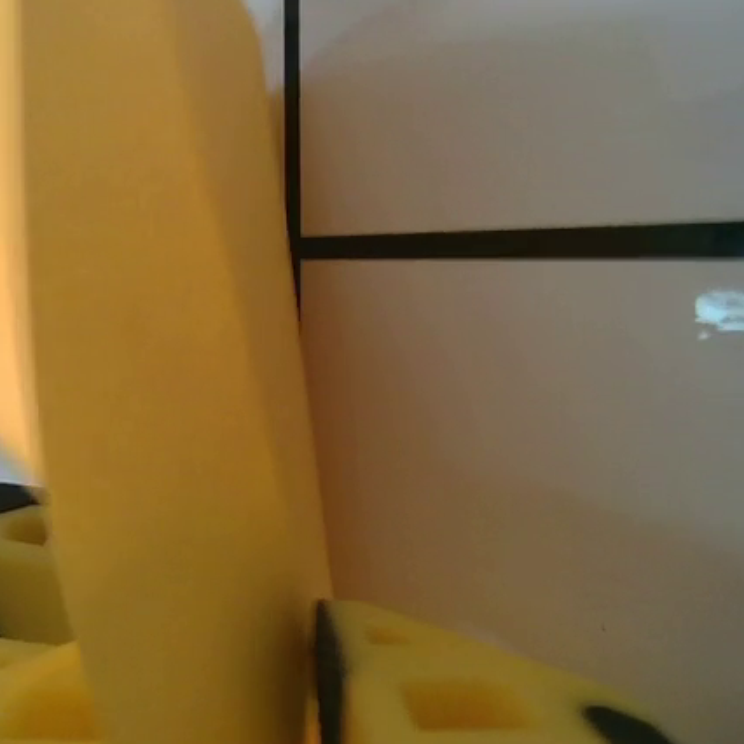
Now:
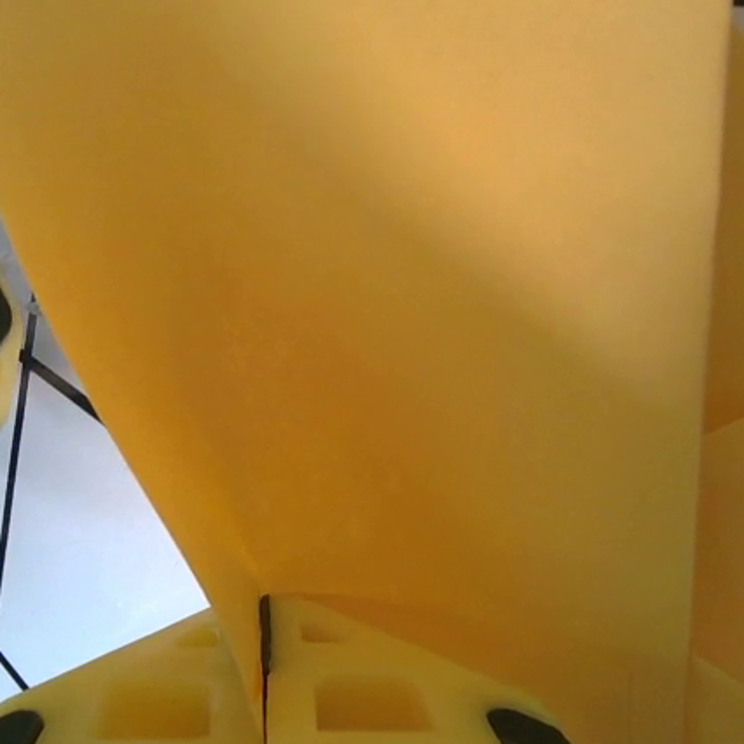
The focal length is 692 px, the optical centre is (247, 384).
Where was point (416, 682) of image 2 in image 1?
on the gripper
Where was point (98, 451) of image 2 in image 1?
hidden
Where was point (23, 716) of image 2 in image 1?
on the gripper
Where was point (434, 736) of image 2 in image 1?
on the gripper
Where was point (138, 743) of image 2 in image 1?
on the gripper
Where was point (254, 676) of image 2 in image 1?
on the gripper
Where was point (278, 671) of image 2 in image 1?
on the gripper
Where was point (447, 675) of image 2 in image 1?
on the gripper
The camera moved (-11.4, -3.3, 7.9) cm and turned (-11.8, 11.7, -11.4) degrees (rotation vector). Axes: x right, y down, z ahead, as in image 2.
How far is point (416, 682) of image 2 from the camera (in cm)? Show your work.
In image 1: it moves with the camera, so can't triangulate
Depth by eye ≈ 6.8 cm
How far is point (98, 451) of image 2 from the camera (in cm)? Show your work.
In image 1: hidden, so can't triangulate
Depth by eye ≈ 16.9 cm
